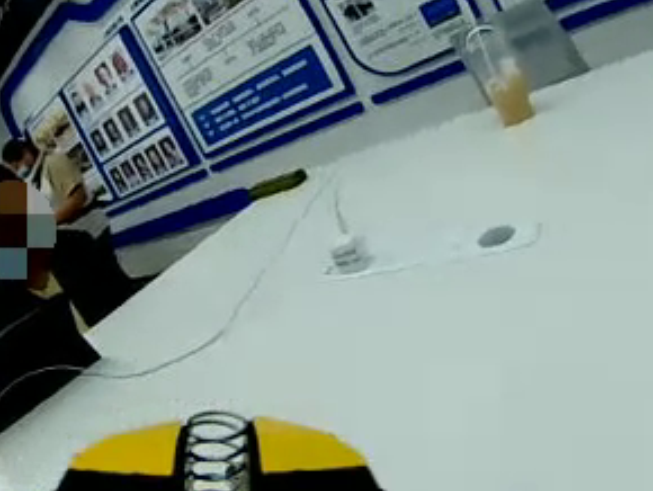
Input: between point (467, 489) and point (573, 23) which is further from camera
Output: point (573, 23)
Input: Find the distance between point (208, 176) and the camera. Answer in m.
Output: 3.09 metres
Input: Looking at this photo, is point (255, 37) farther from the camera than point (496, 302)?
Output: yes
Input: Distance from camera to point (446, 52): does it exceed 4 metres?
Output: no
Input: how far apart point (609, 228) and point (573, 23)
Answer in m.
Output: 1.80 metres
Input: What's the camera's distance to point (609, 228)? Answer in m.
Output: 0.37 metres
